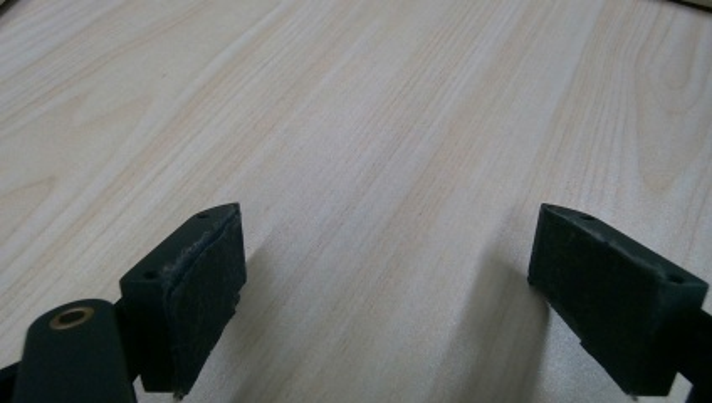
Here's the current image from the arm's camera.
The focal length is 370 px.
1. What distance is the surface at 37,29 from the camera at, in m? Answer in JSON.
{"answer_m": 0.153}
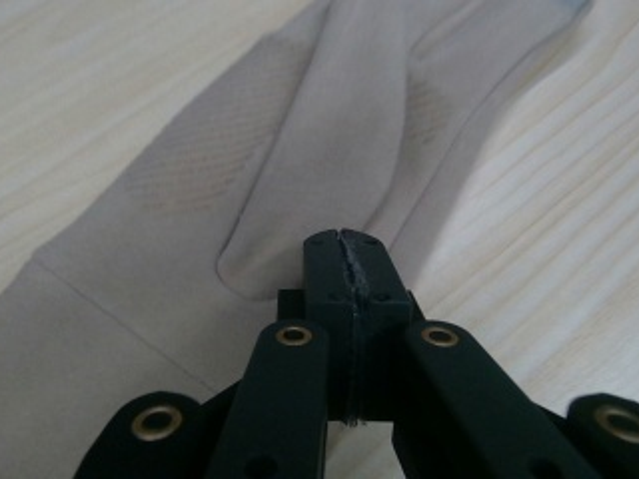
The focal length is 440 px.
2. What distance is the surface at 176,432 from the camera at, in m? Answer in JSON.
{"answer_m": 0.054}
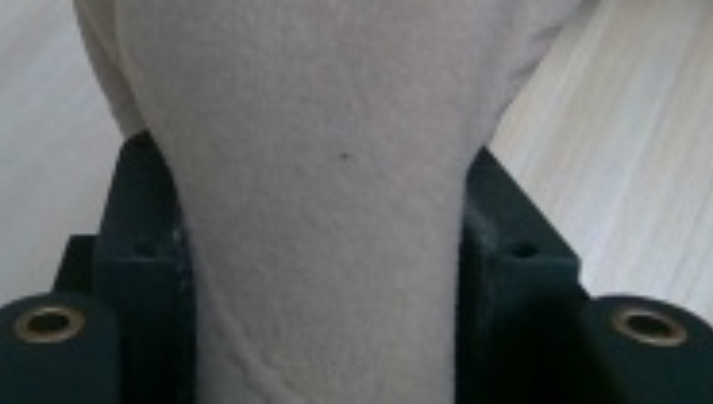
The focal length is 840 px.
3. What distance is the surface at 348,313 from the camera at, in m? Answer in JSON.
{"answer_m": 0.081}
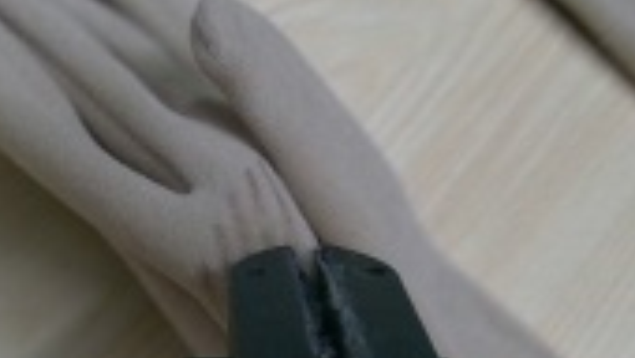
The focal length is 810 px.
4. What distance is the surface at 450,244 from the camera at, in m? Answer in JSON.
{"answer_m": 0.185}
